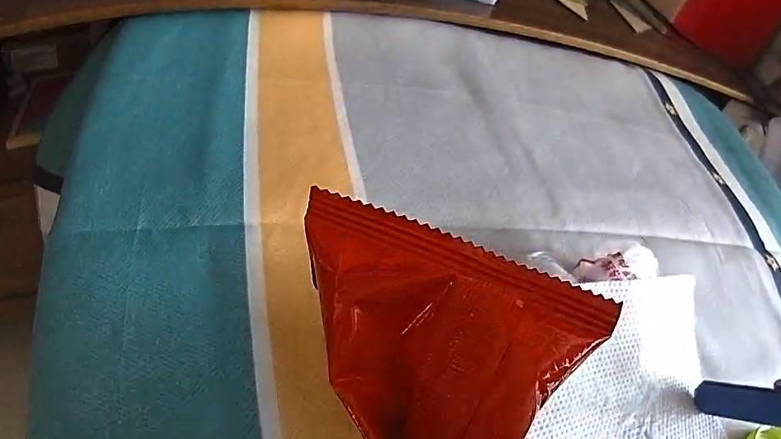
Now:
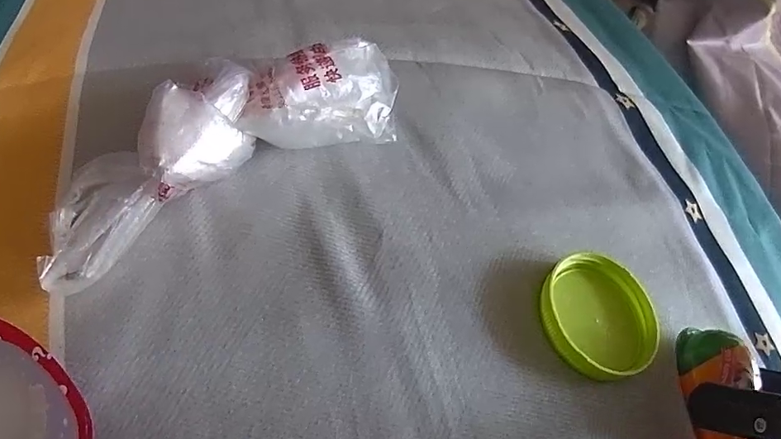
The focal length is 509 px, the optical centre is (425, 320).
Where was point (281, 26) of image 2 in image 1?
[536, 191]
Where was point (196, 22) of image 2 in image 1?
[459, 175]
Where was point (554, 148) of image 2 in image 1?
[738, 322]
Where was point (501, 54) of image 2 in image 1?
[690, 223]
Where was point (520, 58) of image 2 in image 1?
[703, 225]
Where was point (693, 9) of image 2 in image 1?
out of view
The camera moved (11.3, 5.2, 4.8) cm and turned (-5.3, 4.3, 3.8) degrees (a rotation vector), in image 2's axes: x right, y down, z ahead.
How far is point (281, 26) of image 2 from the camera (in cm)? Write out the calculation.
In image 1: (536, 191)
Lens distortion: too large to triangulate
Depth by eye ≈ 23.0 cm
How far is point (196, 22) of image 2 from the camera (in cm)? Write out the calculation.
In image 1: (459, 175)
Lens distortion: too large to triangulate
Depth by eye ≈ 21.3 cm
